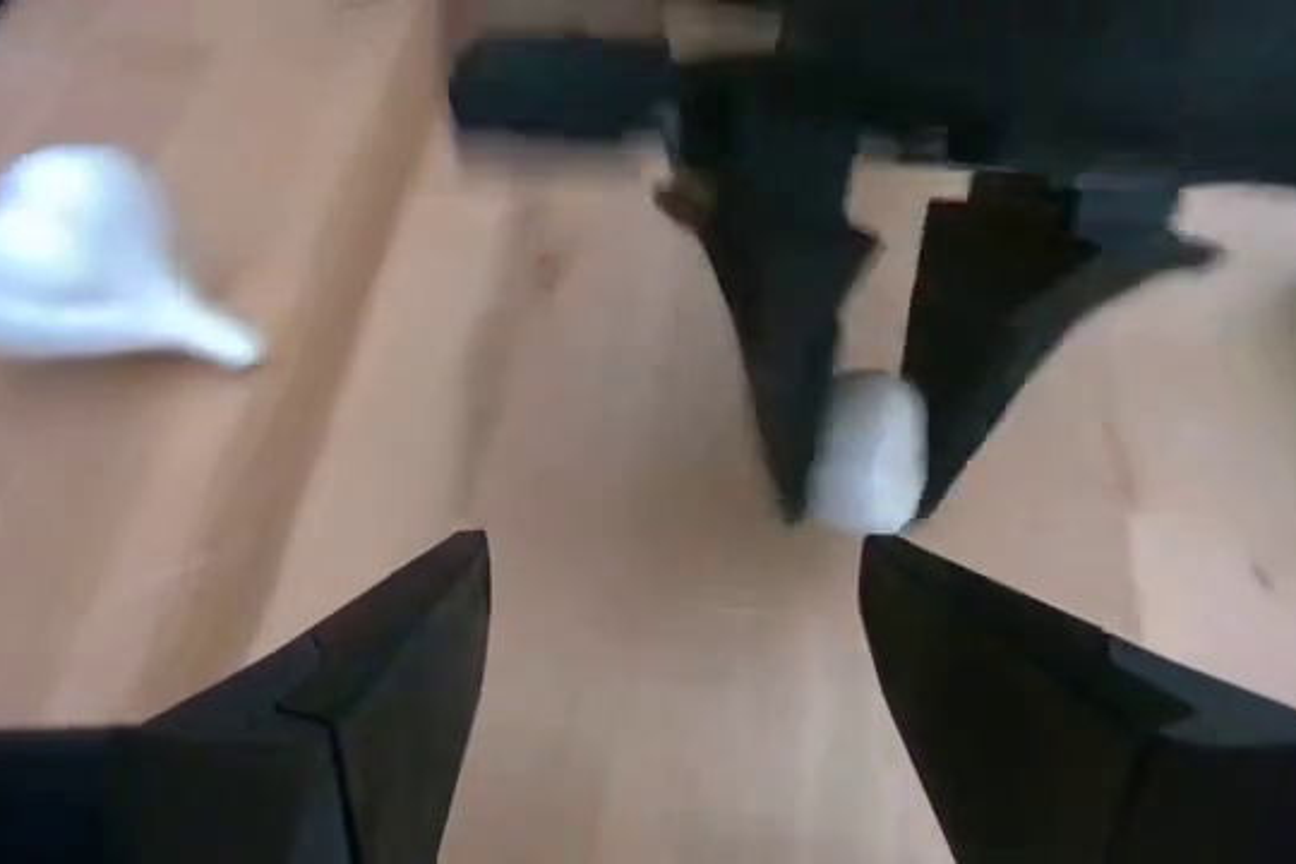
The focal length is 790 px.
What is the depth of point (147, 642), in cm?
19.9
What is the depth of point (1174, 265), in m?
0.143
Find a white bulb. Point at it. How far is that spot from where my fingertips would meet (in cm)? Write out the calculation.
Where the fingertips would meet: pixel (681, 568), depth ≈ 10.9 cm
White bulb: pixel (872, 457), depth ≈ 16.5 cm
Ahead = object depth - fingertip depth = 16.5 - 10.9 = 5.6 cm
Right of the fingertips ≈ 4.6 cm
Down from the fingertips ≈ -1.4 cm
Straight-line distance = √(ahead² + right² + down²) = √(5.6² + 4.6² + (-1.4)²) = 7.4 cm
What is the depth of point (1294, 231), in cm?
28.1
